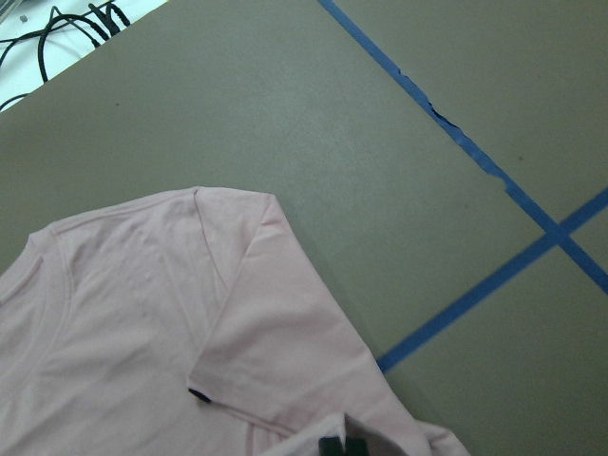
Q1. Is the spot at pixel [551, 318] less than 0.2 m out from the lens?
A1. nope

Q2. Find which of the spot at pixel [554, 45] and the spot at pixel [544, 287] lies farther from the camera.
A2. spot at pixel [554, 45]

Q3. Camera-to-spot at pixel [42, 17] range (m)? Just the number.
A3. 0.630

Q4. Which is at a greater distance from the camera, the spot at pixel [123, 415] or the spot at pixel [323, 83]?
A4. spot at pixel [323, 83]

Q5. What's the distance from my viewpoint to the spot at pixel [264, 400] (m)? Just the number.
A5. 0.295

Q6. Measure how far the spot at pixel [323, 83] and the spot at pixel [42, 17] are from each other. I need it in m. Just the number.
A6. 0.499

